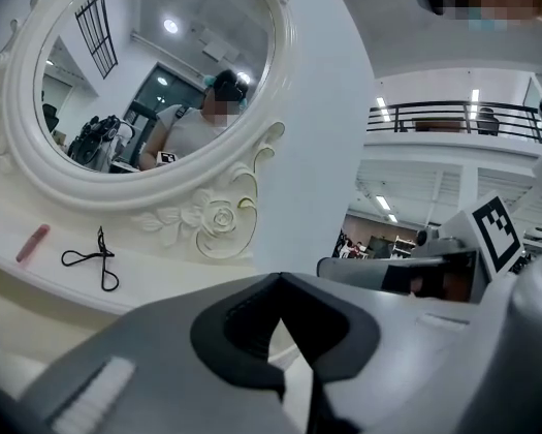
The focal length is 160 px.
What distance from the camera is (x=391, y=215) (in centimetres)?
410.3

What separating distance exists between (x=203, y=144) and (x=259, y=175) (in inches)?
6.00

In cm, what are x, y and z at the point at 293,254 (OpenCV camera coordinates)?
(7.2, 12.3, 49.8)

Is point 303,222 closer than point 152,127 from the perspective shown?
No

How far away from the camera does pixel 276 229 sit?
1.397 feet

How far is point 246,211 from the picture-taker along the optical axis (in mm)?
310

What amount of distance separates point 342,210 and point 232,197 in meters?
0.530

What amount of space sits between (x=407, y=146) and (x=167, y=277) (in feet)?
10.227

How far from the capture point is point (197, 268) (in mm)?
266

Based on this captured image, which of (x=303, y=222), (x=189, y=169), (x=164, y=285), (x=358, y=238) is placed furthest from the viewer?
(x=358, y=238)

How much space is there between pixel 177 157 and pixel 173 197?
0.063 m

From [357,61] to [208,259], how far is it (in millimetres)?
1056

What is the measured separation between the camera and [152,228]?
218 millimetres

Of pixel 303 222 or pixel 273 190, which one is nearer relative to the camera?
pixel 273 190

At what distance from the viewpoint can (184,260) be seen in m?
0.262

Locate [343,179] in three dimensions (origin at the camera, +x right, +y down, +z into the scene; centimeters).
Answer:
(30.2, -15.4, 59.5)

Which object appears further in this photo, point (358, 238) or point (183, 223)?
point (358, 238)

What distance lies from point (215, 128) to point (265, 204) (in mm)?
207

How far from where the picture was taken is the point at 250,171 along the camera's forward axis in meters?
0.286

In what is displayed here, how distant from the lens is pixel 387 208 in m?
3.838

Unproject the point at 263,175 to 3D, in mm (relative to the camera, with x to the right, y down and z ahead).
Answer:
(-18, -99, 359)

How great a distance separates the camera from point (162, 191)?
0.202 m

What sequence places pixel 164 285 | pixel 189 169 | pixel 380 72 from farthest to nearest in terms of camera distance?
pixel 380 72, pixel 189 169, pixel 164 285
